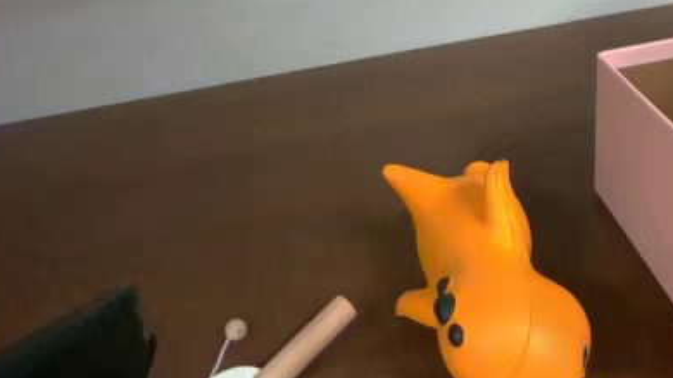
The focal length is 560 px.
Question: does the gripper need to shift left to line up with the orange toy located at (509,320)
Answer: no

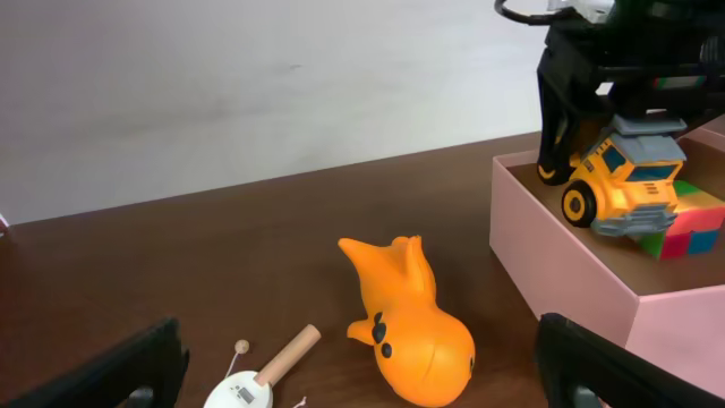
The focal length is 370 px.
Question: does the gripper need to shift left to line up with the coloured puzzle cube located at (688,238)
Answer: no

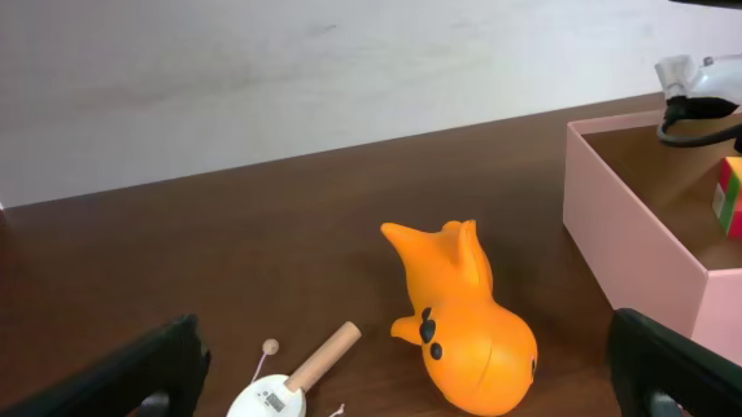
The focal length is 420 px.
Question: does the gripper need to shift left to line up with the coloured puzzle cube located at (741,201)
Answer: no

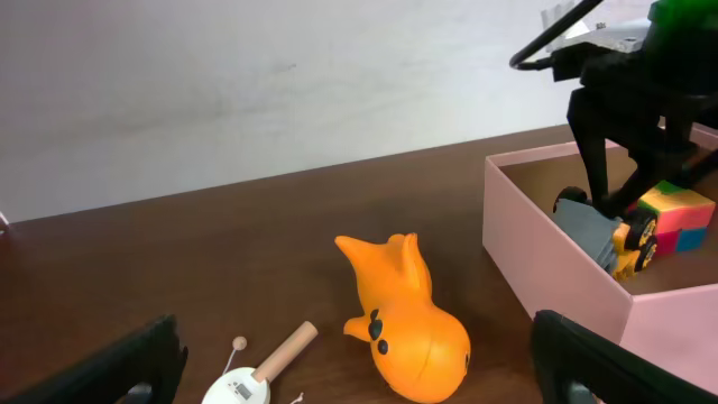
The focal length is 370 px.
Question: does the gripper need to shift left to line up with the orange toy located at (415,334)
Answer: no

